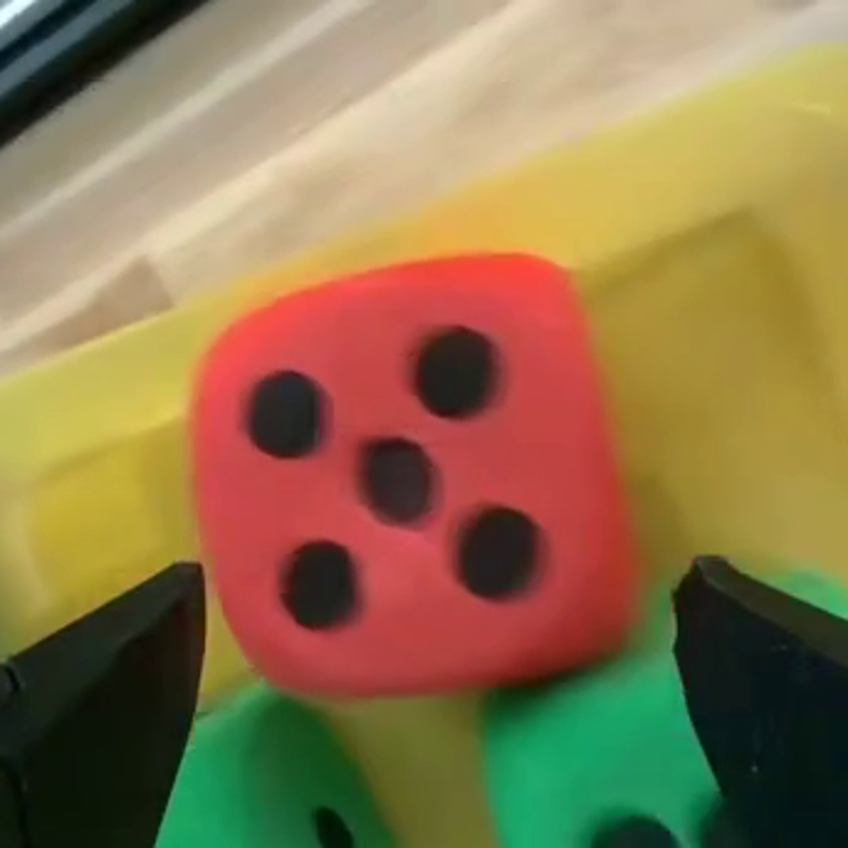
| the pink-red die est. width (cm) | 8.0 |
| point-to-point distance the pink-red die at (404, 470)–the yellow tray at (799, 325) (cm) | 12.3 |
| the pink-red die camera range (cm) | 14.9 |
